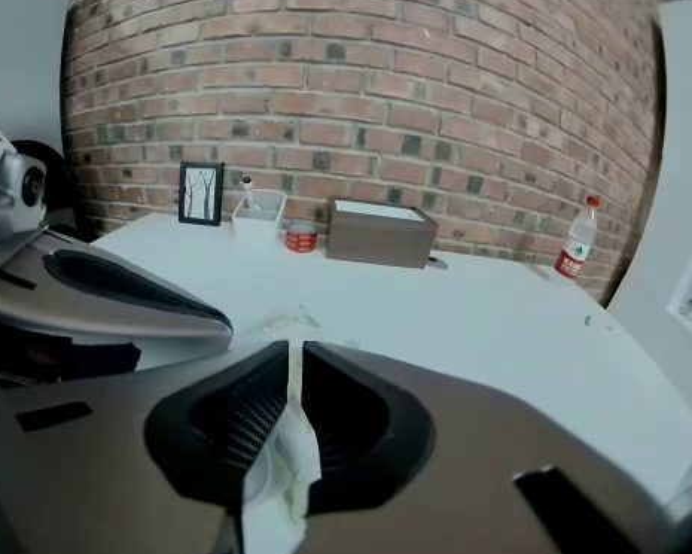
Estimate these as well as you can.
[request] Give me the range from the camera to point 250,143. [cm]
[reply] About 39.6 centimetres
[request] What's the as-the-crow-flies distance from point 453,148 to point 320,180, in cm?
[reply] About 30.6 centimetres
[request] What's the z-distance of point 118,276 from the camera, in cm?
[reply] About 7.2 centimetres
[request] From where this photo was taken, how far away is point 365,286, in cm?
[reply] About 37.1 centimetres
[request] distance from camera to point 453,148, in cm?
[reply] About 43.8 centimetres
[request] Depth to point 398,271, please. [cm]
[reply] About 42.8 centimetres
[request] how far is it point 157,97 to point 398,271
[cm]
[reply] About 67.0 centimetres
